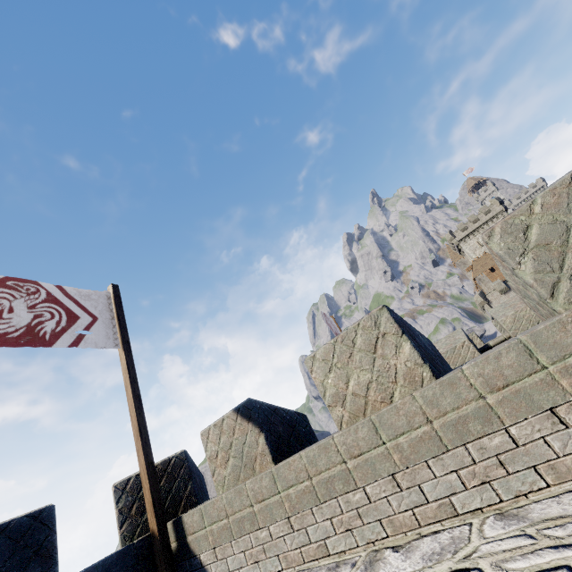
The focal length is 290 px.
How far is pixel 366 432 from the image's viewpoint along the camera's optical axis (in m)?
3.04

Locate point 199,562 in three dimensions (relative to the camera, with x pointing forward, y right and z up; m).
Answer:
(4.14, -1.25, -4.00)

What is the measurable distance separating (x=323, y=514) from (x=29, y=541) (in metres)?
4.10

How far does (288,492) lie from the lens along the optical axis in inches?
137

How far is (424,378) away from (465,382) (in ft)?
1.56

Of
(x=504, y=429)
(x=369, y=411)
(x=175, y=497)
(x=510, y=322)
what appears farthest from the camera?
(x=510, y=322)

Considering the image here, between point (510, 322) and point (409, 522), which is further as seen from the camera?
point (510, 322)

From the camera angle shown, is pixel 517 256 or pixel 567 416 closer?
pixel 567 416

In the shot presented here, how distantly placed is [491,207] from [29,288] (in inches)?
2840

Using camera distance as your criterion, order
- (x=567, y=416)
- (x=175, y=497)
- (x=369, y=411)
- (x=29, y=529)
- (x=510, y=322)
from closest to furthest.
(x=567, y=416)
(x=369, y=411)
(x=29, y=529)
(x=175, y=497)
(x=510, y=322)

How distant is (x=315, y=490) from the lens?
10.8 ft

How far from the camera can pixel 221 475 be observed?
14.7 feet

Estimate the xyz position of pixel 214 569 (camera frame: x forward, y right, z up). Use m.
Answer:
(3.96, -0.98, -3.93)

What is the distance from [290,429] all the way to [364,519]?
1.81 metres

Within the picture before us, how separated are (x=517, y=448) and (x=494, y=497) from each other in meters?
0.46

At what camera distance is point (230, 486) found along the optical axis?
14.3 feet

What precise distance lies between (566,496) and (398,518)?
4.54 ft

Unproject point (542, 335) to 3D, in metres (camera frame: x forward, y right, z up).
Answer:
(2.35, 2.11, -0.41)

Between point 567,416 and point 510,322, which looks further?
point 510,322

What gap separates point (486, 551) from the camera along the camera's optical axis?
1941 millimetres

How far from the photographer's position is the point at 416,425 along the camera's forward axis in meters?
2.78

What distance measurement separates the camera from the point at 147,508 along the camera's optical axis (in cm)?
452

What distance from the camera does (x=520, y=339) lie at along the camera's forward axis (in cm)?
243
